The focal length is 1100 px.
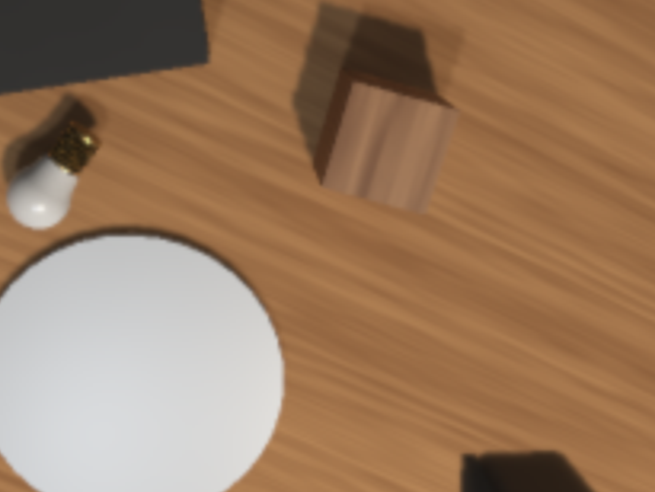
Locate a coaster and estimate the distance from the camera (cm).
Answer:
[129,375], 35.0 cm

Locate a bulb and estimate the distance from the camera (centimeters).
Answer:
(52, 180), 31.7 centimeters

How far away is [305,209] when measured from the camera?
0.344m

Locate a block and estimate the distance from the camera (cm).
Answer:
[385,142], 30.9 cm

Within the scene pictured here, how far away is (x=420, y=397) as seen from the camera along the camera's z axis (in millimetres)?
367

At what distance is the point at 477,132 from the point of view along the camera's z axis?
0.343 metres

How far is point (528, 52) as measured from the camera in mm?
337

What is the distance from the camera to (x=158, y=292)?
0.343m

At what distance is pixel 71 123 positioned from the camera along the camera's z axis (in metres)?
0.318

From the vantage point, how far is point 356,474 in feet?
1.222
